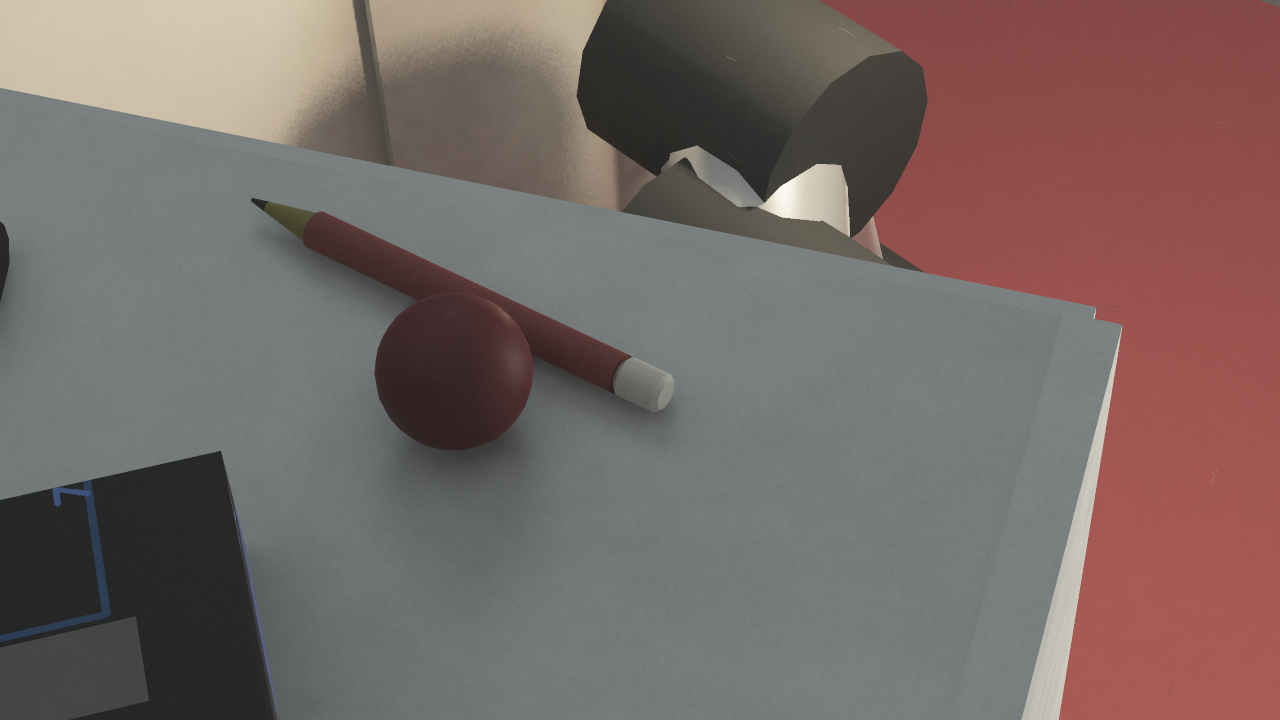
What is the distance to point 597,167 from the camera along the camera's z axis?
112.5 centimetres

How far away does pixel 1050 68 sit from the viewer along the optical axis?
137.8 centimetres

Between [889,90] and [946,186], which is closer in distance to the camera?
[889,90]

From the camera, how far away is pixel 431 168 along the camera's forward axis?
1.089m

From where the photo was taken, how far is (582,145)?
111.2cm

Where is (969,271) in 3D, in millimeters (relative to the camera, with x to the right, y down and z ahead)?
(171, -46, 1275)

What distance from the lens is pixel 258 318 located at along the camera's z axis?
458 mm

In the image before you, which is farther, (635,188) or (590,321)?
(635,188)

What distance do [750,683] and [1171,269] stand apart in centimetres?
91.4

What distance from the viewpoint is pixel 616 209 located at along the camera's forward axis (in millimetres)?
1149

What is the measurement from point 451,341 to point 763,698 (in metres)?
0.080

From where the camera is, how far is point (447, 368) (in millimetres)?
415

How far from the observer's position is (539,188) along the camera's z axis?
1.122 metres

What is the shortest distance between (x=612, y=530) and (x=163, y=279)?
0.348ft

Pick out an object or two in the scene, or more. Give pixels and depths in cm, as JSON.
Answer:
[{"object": "ball", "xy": [453, 371], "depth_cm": 41.5}]

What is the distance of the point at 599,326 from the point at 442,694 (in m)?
0.084

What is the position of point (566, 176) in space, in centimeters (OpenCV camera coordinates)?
(-3.4, -8.4, 112.3)

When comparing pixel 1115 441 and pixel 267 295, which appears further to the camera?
pixel 1115 441
